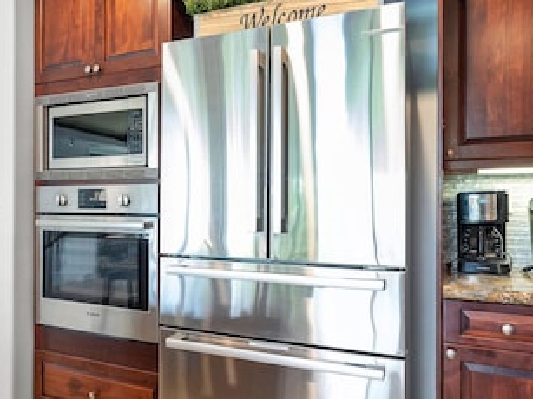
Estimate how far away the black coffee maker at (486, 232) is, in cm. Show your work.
Opposite edges: (482, 190), (483, 273)
True span ~ 32.9 cm
Span in the image = sqrt((483 - 482)**2 + (273 - 190)**2) = 83 px
Focal length ~ 510 px
Distance from the camera = focal length * true span / span in the image = 510 * 32.9 / 83 = 202.2 cm
